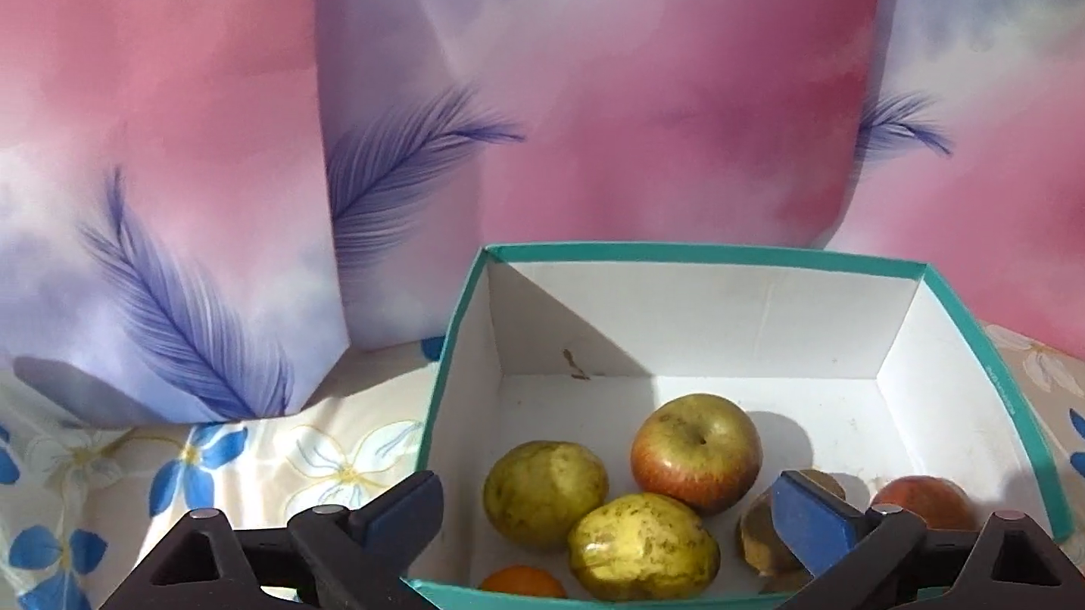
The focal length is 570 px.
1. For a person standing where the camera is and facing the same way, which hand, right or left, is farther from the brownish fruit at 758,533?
left
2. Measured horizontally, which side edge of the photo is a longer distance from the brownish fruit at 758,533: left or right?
left
